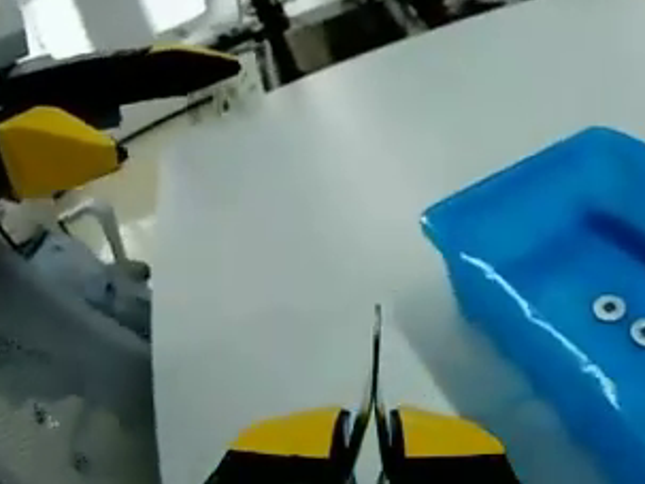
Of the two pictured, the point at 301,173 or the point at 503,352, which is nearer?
the point at 503,352

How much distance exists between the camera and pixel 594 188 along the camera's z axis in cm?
21.2

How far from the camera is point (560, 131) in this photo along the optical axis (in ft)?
1.028

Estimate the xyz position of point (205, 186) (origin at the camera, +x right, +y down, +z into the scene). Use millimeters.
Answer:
(-124, -56, 461)

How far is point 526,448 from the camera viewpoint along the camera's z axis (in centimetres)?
14.6

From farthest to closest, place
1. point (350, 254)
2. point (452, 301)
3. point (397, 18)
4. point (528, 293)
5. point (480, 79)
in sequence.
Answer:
point (397, 18), point (480, 79), point (350, 254), point (452, 301), point (528, 293)

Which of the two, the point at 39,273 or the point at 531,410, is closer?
the point at 531,410

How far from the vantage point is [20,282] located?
21.9 centimetres

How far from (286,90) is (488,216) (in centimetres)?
53.6

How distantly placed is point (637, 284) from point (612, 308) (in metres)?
0.020

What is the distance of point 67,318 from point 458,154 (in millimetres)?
305

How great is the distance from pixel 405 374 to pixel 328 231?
0.456 feet

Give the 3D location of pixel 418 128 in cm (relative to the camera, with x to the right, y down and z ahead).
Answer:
(8.9, -10.5, 40.1)

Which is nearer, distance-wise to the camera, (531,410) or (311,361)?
(531,410)

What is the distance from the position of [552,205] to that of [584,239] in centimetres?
2.7

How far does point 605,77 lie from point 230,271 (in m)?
0.395

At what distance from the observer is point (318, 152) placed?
0.433 metres

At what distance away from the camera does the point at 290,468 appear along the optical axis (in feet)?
0.250

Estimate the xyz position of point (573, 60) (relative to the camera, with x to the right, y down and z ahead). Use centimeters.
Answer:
(28.5, -20.2, 42.2)

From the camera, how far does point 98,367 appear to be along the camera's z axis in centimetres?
23.7

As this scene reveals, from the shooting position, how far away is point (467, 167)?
31.9cm

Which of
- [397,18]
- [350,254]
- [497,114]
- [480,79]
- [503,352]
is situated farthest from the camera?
[397,18]

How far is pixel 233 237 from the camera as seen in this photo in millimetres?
351
